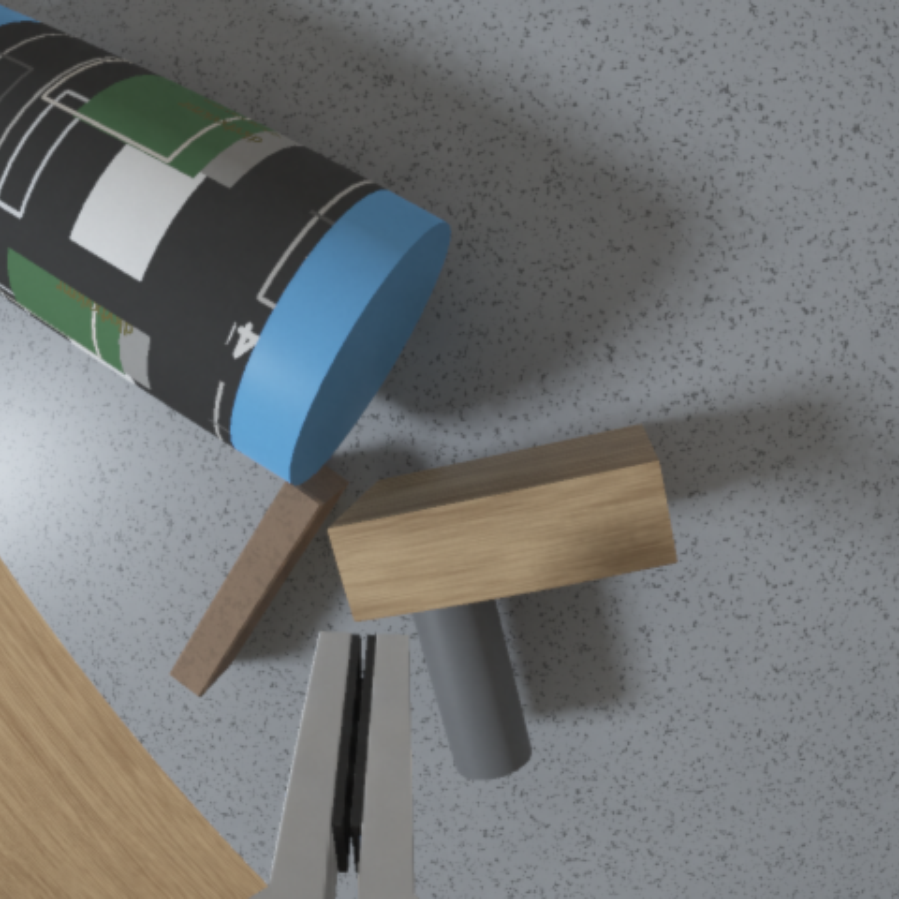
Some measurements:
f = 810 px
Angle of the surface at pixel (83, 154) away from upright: 68°
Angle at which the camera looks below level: 76°
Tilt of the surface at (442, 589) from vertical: 90°
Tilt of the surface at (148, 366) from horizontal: 38°
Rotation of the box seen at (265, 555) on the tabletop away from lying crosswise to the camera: 56°
